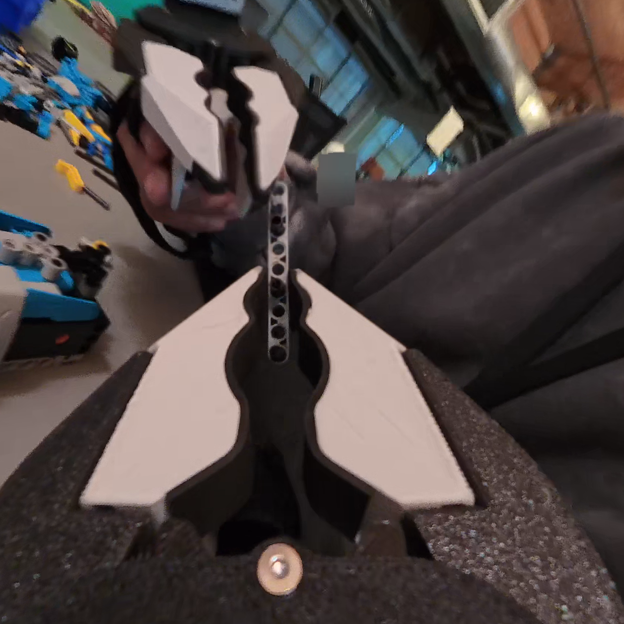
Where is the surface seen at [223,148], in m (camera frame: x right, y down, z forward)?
(-0.033, -0.058, 0.139)

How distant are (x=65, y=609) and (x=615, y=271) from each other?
27.8 cm

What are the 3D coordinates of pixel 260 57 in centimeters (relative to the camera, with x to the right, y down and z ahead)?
(-2.9, -13.4, 20.7)

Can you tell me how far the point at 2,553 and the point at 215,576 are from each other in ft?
0.104

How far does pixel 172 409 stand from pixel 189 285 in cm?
29.7

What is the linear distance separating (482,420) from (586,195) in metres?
0.268

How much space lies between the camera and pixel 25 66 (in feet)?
1.397

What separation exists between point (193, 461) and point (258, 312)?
57 millimetres

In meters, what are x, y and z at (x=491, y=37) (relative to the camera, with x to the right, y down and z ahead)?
(1.599, -2.511, 3.766)

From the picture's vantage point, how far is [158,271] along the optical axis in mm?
332

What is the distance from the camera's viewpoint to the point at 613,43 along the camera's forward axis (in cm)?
366.0

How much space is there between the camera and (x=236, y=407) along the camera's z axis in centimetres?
7.9

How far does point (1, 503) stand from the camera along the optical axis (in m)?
0.059

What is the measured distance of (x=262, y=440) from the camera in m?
0.244

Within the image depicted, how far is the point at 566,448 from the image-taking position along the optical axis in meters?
0.216

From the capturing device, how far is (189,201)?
236 millimetres

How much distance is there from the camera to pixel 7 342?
0.478 ft
